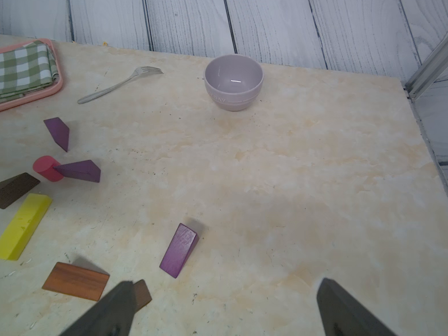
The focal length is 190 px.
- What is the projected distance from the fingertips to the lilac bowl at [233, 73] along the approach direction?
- 38.3 cm
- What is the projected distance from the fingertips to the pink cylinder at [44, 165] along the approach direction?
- 21.3 cm
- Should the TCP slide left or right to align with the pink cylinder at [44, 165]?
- Left
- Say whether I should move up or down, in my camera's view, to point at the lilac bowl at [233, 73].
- Up
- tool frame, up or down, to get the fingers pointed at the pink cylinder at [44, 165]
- Down
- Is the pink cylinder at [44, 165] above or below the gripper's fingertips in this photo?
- Above
